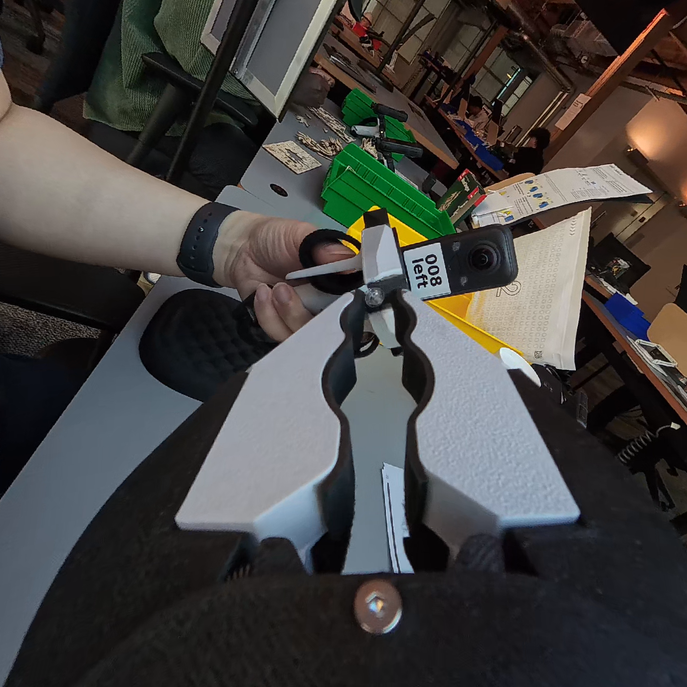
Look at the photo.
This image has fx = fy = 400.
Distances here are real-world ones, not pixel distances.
The distance separating point (305,464) and point (36,141) is roughly 34.7 centimeters.
The distance between the camera and point (576,517) comes out to 6.2 centimeters.
From the viewpoint of this photo, point (305,464) is 7.5 centimeters away.
The distance between the camera and point (230,67) comes out to 63.1 centimeters.
The camera sees point (219,117) at a depth of 102.5 centimeters.
Out of point (483,446) and point (36,141), the one further from the camera is point (36,141).
